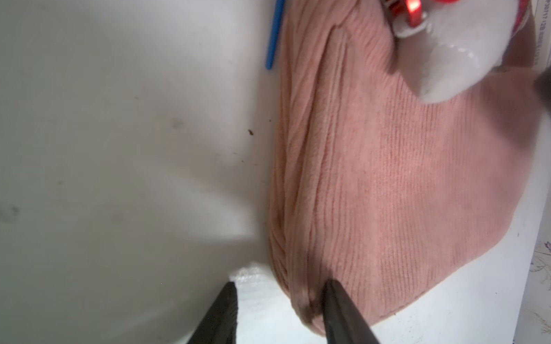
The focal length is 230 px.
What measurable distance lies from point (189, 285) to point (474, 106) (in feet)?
0.58

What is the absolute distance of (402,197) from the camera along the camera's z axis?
0.12 m

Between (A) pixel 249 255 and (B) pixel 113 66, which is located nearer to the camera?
(B) pixel 113 66

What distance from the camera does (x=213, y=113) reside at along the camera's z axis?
8.1 centimetres

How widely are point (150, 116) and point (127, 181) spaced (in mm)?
20

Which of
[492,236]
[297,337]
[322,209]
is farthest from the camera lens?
[492,236]

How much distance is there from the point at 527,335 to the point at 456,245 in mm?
654

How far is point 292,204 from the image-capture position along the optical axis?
9.1 centimetres

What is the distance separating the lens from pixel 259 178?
0.316 feet

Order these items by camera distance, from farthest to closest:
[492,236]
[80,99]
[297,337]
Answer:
[492,236] → [297,337] → [80,99]

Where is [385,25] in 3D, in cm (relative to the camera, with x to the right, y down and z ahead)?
(4.0, -5.1, 8.2)

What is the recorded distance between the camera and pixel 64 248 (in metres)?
0.07

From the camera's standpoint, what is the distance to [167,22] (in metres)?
0.07

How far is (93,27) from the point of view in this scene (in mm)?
62

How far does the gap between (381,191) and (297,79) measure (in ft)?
0.22

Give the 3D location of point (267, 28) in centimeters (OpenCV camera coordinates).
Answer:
(-0.3, -5.0, 8.4)

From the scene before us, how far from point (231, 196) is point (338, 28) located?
69 mm

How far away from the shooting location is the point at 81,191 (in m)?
0.07

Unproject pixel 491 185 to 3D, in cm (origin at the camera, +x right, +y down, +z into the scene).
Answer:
(16.4, 1.0, 17.0)

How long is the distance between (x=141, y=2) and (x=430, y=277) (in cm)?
19.1

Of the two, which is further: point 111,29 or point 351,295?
point 351,295

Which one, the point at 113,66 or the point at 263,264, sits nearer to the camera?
the point at 113,66

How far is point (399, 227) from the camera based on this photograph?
0.407 ft
